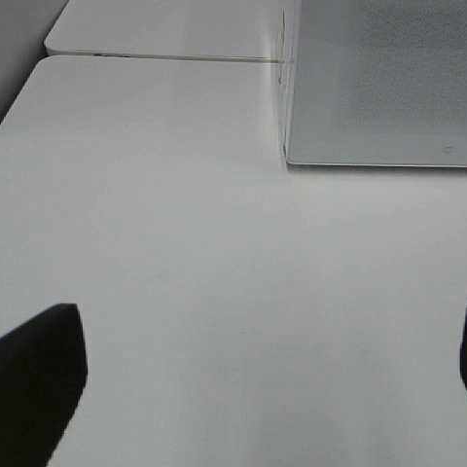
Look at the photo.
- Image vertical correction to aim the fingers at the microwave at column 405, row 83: up
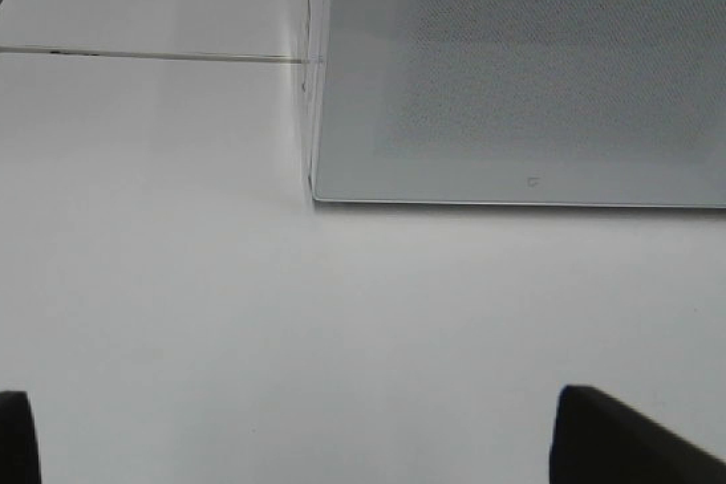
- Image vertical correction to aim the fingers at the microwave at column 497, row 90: up
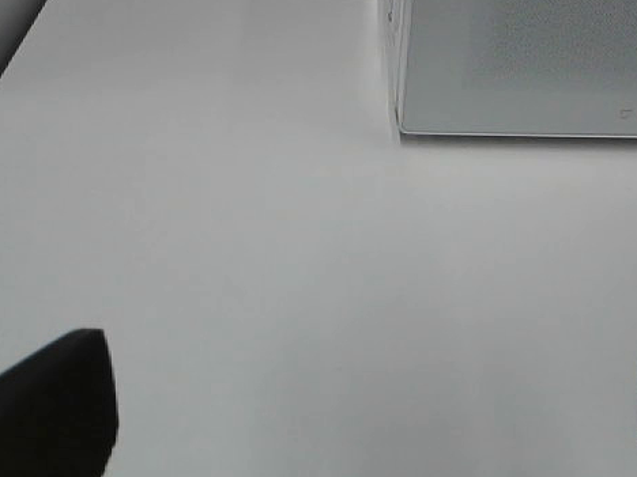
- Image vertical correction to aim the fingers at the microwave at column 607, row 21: up
